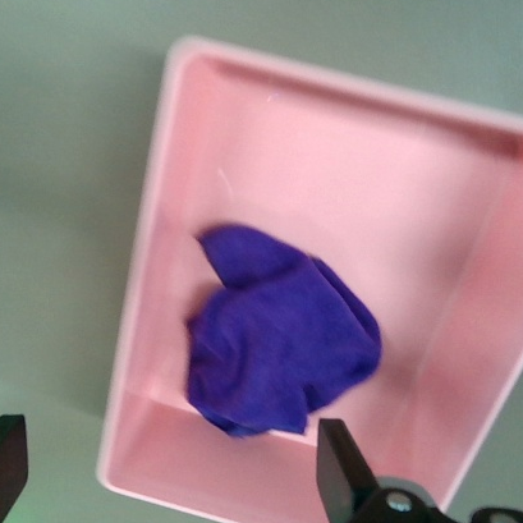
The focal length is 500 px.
- The cloth seen at (285, 336) doesn't move. Which direction in the frame, up or down, does the pink bin seen at (455, 214) have to travel to reach it?
- Down
- In this wrist-camera shot, is the cloth seen at (285, 336) to the right or the left of the pink bin seen at (455, 214)?
- Left
- Is the cloth seen at (285, 336) narrow enough for the jaws at an opening of 9.9 centimeters? Reply YES or NO.
- NO
